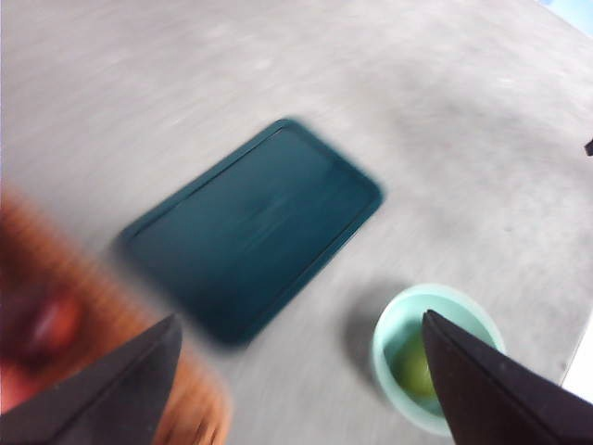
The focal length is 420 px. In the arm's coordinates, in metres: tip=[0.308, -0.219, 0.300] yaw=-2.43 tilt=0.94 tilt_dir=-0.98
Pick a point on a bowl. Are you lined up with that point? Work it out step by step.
Bowl: pixel (394, 324)
Going straight down, the gripper lands at: (252, 434)
Offset right in the image ~ 0.130 m
Offset up in the image ~ 0.094 m
Image right, in the arm's axes = (cos(yaw), sin(yaw)) = (cos(-2.43), sin(-2.43)) = (-0.757, -0.653)
Image up, in the arm's axes = (-sin(yaw), cos(yaw)) = (0.653, -0.757)
Move = offset right * image right + offset up * image up = 0.130 * (-0.757, -0.653) + 0.094 * (0.653, -0.757) = (-0.037, -0.156) m
Goal = tip + move = (0.308, -0.219) + (-0.037, -0.156) = (0.271, -0.375) m
Length of the move = sqrt((-0.037)**2 + (-0.156)**2) = 0.160 m
Lined up (within 0.02 m)? 0.160 >= 0.02, so no
